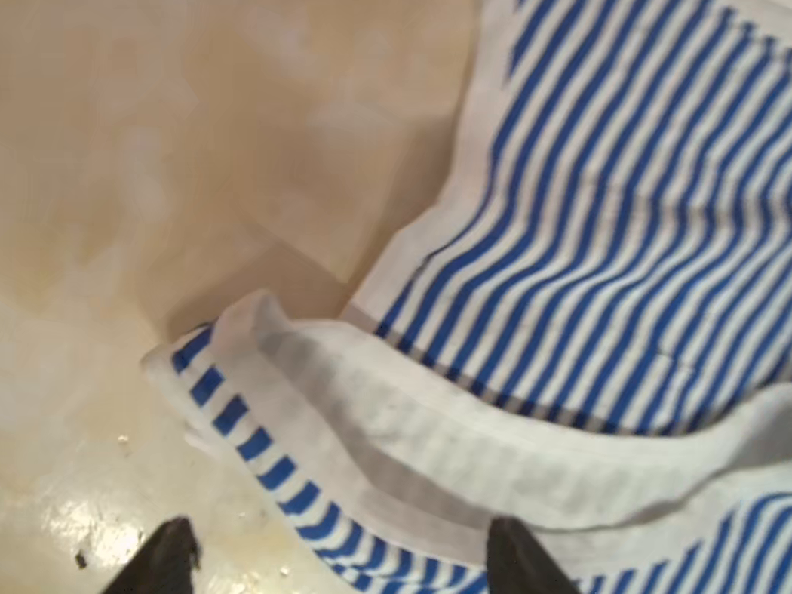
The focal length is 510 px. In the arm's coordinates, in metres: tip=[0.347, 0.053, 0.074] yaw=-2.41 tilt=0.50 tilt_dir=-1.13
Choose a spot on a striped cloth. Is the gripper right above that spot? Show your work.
Striped cloth: pixel (744, 197)
Spot straight below the gripper: (298, 435)
Error right in the picture ≈ 0.161 m
Error up in the picture ≈ 0.073 m
Picture right, in the arm's axes = (cos(yaw), sin(yaw)) = (cos(-2.41), sin(-2.41)) = (-0.744, -0.668)
Picture up, in the arm's axes = (-sin(yaw), cos(yaw)) = (0.668, -0.744)
Move = error right × picture right + error up × picture up = 0.161 × (-0.744, -0.668) + 0.073 × (0.668, -0.744) = (-0.071, -0.162) m
Target = tip + move = (0.347, 0.053) + (-0.071, -0.162) = (0.276, -0.109) m
Distance to move = √((-0.071)² + (-0.162)²) = 0.177 m
Lined up (within 0.02 m)? 0.177 ≥ 0.02, so no
